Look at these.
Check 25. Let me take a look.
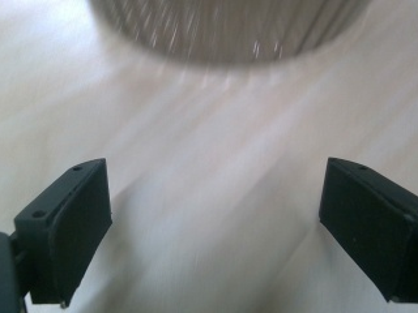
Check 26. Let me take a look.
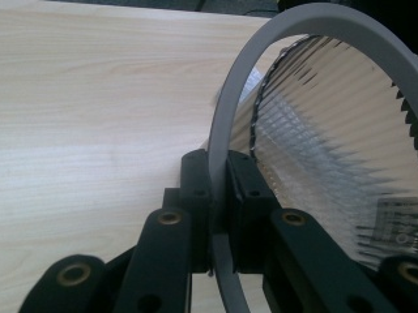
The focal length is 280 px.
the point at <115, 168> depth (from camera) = 14.7 in
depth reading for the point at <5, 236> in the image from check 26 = 12.3 in
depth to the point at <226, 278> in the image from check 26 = 3.7 in
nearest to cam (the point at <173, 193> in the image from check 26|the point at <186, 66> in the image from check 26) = the point at <173, 193> in the image from check 26
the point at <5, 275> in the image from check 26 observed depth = 12.0 in
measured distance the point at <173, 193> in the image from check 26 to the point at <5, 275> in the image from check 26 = 13.2 in
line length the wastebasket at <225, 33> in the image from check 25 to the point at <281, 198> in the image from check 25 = 3.7 in
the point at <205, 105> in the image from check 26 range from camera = 17.6 in
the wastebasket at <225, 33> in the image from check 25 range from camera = 6.1 in
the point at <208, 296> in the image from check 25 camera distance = 3.9 in
